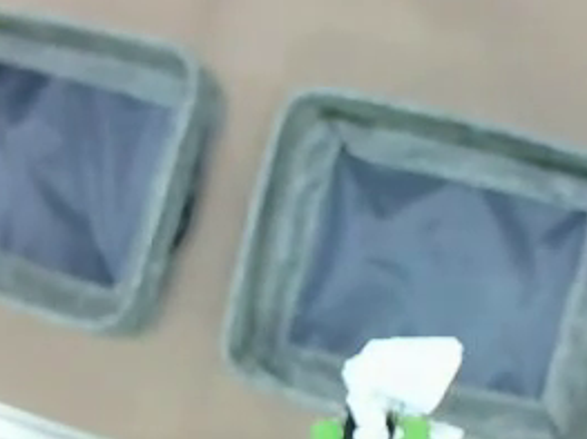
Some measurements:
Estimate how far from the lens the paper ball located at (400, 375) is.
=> I'd estimate 6.0 in.
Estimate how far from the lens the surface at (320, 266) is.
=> I'd estimate 25.2 in.
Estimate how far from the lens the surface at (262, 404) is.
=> I'd estimate 25.3 in.
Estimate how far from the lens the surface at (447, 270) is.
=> I'd estimate 24.7 in.
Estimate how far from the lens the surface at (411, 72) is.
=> I'd estimate 25.8 in.
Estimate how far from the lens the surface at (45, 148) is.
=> I'd estimate 27.1 in.
